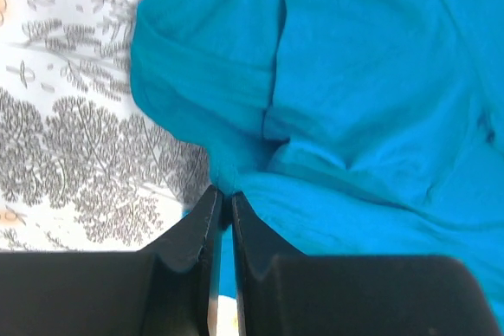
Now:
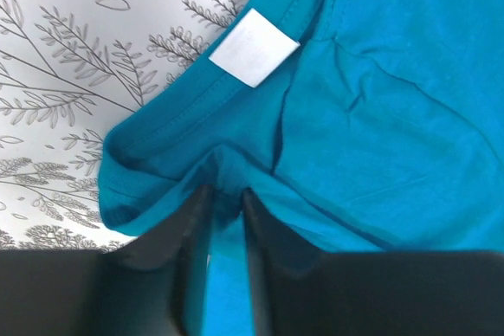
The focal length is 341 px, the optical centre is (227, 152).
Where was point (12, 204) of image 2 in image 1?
[41, 73]
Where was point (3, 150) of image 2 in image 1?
[36, 12]
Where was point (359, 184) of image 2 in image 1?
[346, 50]
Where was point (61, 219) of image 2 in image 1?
[86, 90]
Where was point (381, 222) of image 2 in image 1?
[365, 90]
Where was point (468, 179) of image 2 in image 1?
[433, 48]
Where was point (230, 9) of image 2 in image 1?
out of view
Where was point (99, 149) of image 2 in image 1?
[124, 11]
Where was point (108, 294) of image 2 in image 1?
on the gripper
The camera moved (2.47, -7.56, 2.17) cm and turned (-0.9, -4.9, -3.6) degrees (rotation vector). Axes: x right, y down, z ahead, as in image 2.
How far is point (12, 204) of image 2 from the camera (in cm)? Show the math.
Match in image 1: (41, 73)
Lens distortion: small
With the camera's turn undone = (41, 73) rotated by (0.9, 4.9, 3.6) degrees = (82, 60)
Shift in y = 60 - 204 = -144 px
Pixels from centre = 60 - 152 = -92 px
Depth = (focal length * move down - pixels from centre * move ahead) / shift = (341 * (-7.56) - (-92) * 2.17) / (-144) = (-2577.96 - (-199.64)) / (-144) = -2378.32 / (-144) = 16.5 cm
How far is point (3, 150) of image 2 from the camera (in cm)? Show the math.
Match in image 1: (36, 12)
Lens distortion: small
With the camera's turn undone = (36, 12) rotated by (0.9, 4.9, 3.6) degrees = (80, 1)
Shift in y = 1 - 150 = -149 px
Pixels from centre = 1 - 152 = -151 px
Depth = (focal length * move down - pixels from centre * move ahead) / shift = (341 * (-7.56) - (-151) * 2.17) / (-149) = (-2577.96 - (-327.67)) / (-149) = -2250.29 / (-149) = 15.1 cm
